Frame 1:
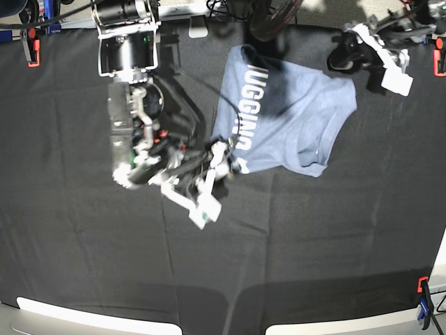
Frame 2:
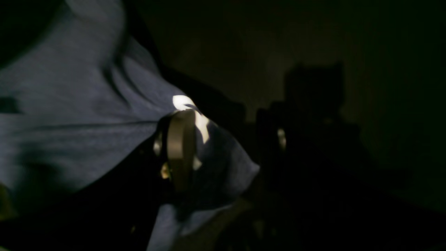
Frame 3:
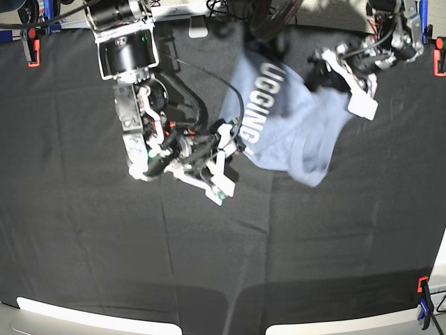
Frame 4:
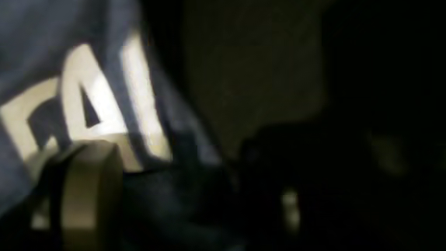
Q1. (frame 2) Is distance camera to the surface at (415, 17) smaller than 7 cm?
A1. No.

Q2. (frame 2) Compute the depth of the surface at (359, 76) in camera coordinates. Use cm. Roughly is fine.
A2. The surface at (359, 76) lies at roughly 15 cm from the camera.

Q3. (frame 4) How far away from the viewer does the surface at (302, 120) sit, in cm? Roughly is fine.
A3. The range from the camera to the surface at (302, 120) is 14 cm.

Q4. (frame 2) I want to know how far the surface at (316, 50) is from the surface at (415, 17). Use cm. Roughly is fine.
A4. The 3D distance between the surface at (316, 50) and the surface at (415, 17) comes to 8 cm.

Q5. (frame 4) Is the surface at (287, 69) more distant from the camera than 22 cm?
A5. No.

